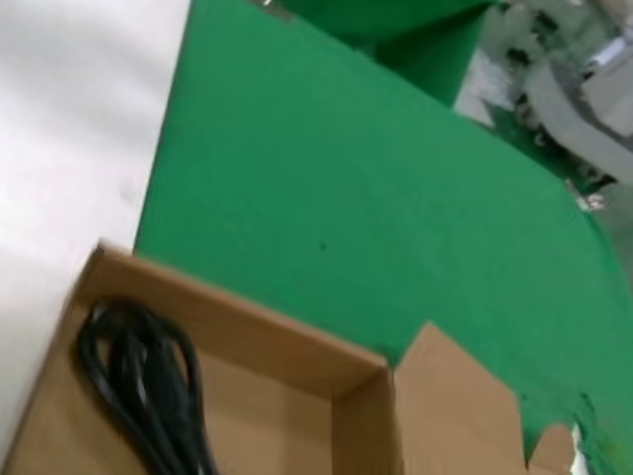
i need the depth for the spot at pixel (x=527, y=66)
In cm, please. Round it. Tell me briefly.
Close to 353 centimeters.

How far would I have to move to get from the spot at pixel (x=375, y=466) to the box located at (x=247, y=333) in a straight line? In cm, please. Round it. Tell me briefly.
They're about 10 centimeters apart.

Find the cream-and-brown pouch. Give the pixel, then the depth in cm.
I can't tell, because I don't see any cream-and-brown pouch.

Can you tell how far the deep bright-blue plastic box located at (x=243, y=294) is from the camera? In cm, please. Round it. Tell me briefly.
I don't see the deep bright-blue plastic box anywhere in the frame.

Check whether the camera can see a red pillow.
no

